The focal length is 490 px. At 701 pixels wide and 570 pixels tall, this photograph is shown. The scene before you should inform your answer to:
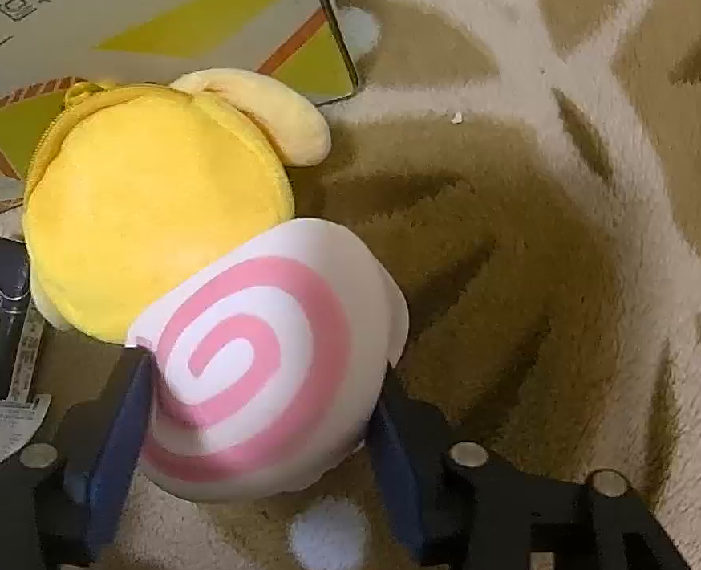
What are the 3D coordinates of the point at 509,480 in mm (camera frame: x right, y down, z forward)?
(29, 34, 78)

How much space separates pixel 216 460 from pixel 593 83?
0.540 feet

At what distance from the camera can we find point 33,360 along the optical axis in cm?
16.6

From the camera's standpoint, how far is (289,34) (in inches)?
5.14

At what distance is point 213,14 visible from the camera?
0.375 feet

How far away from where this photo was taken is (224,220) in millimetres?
127

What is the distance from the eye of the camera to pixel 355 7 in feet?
0.591

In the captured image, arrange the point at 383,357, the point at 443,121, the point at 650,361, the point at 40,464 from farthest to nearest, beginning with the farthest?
the point at 443,121
the point at 650,361
the point at 383,357
the point at 40,464

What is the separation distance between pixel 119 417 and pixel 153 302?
41 mm

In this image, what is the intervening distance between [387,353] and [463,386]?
45 millimetres

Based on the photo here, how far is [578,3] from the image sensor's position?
0.517ft

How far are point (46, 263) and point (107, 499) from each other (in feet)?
0.294

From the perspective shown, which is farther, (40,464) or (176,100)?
(176,100)

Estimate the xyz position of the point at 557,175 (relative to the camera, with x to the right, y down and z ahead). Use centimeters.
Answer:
(6.8, -3.3, 14.8)

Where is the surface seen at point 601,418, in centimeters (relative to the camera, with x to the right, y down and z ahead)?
(7.5, 4.0, 13.0)

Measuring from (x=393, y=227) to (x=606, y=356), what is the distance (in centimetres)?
7.9

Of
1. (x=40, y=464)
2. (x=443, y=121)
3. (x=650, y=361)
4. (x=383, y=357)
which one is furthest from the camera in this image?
(x=443, y=121)

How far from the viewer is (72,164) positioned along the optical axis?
0.122 metres

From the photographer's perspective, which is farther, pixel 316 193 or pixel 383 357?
pixel 316 193

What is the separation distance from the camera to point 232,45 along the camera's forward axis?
5.07 inches

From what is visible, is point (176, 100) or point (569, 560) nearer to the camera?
point (569, 560)

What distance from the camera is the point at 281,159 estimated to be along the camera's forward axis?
0.448 feet

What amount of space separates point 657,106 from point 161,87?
0.534 ft
